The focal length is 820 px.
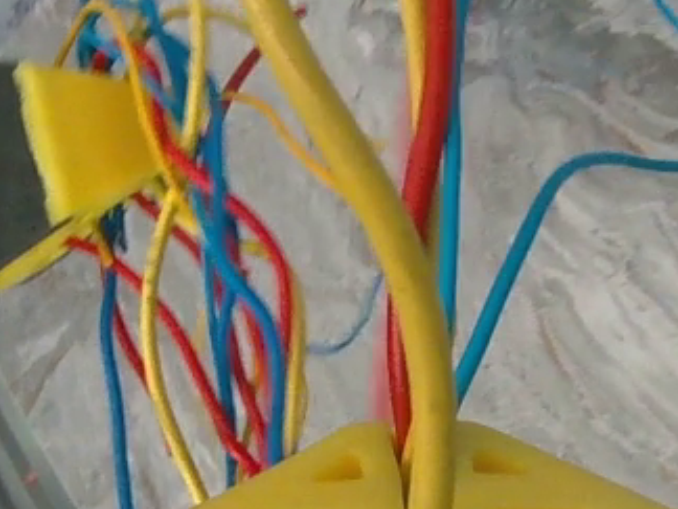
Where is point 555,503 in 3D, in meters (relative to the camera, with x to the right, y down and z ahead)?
(0.019, 0.022, 0.074)

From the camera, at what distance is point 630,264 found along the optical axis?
0.283 meters

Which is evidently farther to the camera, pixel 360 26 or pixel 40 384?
pixel 40 384

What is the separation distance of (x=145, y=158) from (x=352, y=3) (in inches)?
10.29

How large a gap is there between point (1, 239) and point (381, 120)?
8.92 inches

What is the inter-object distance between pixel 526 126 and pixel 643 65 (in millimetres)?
52

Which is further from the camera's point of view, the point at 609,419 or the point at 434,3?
the point at 609,419

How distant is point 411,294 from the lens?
2.53 inches

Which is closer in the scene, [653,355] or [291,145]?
[653,355]

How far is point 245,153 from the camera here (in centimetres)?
41.9

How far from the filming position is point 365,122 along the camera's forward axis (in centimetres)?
38.1

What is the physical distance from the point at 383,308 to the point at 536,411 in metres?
0.078

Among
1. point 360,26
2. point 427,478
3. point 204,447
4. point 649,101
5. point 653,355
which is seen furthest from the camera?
point 360,26

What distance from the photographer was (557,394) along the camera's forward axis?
282 millimetres

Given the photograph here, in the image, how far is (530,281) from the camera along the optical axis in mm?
302

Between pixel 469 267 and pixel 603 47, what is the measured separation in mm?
106

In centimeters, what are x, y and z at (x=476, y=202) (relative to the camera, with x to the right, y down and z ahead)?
(5.6, -2.2, 32.9)

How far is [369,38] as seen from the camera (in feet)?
1.317

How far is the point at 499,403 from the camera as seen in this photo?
292 mm

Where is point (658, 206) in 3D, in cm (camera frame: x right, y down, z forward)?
(11.5, -1.7, 28.5)

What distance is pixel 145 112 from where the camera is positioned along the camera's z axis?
0.186m

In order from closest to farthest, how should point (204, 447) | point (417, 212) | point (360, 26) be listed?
point (417, 212)
point (204, 447)
point (360, 26)

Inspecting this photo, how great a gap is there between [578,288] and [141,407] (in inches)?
8.25
